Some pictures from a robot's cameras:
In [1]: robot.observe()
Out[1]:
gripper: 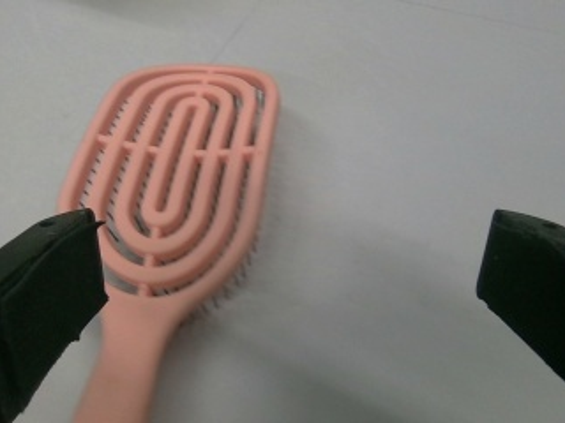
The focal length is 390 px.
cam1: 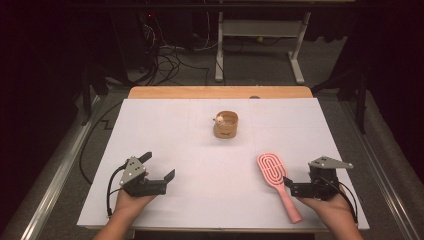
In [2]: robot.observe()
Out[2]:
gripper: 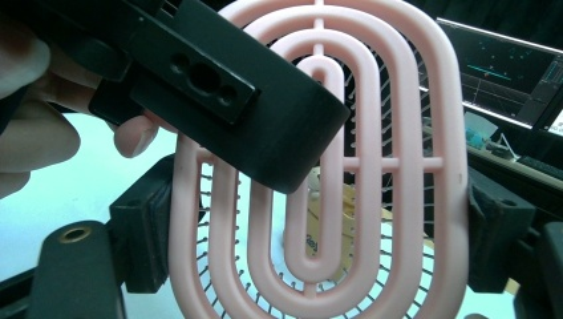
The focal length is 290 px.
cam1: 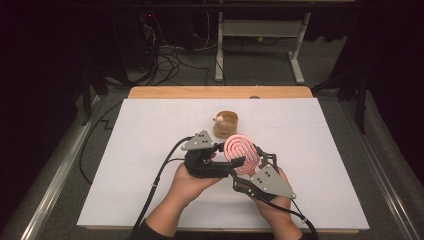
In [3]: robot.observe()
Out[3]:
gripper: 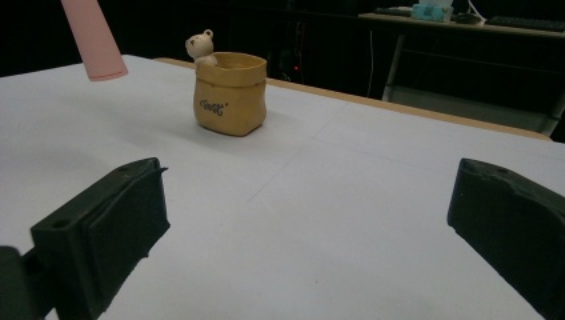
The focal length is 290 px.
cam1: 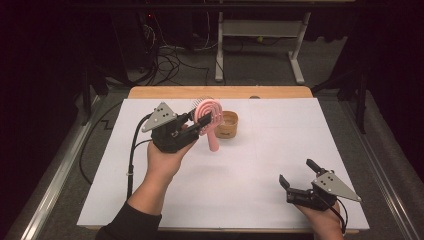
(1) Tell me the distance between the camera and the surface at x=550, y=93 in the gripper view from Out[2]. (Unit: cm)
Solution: 126.5
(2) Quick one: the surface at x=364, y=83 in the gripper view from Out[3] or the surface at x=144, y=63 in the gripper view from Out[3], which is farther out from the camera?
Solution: surface at x=364, y=83 in the gripper view from Out[3]
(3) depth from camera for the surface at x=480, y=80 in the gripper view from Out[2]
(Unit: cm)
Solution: 141.5
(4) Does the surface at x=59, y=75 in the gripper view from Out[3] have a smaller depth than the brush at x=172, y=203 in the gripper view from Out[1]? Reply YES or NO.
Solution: NO
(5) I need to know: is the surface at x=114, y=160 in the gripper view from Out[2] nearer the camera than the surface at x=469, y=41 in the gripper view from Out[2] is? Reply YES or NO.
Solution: YES
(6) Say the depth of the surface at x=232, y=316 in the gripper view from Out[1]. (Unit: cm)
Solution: 14.6
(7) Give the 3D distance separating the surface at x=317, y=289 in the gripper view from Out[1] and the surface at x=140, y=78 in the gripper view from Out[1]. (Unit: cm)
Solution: 11.9
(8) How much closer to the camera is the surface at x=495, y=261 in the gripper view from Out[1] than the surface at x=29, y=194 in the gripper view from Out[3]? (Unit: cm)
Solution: 14.0
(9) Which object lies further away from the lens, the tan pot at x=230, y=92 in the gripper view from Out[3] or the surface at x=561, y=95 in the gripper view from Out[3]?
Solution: surface at x=561, y=95 in the gripper view from Out[3]
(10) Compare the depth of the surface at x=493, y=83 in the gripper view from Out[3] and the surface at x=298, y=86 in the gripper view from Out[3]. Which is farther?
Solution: surface at x=493, y=83 in the gripper view from Out[3]
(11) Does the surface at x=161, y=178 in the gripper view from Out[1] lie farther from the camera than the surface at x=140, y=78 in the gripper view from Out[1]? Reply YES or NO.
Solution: NO
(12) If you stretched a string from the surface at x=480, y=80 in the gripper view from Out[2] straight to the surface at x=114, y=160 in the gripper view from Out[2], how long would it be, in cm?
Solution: 163.7
